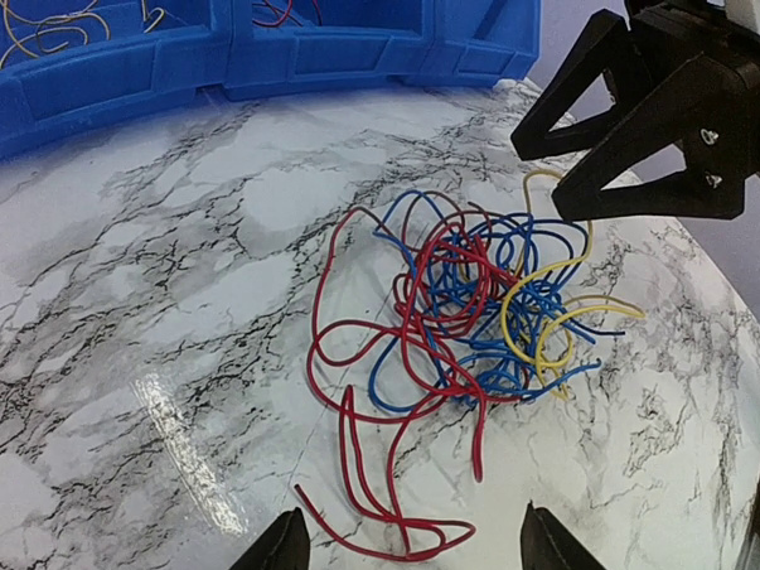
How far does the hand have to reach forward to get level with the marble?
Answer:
3.8 cm along the approach axis.
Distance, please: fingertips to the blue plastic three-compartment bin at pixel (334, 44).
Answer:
The gap is 26.0 cm.
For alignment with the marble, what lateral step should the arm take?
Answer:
Close to 8.8 cm left.
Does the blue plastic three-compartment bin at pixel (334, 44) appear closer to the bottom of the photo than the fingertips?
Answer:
No.
